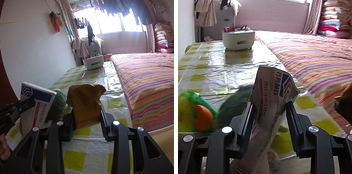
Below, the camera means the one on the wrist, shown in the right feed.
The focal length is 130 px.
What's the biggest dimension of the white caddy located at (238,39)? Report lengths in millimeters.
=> Maybe 203 millimeters.
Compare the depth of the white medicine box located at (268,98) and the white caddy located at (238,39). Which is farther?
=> Farther: the white caddy
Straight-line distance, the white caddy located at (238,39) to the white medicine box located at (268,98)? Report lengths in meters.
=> It's about 0.702 meters.
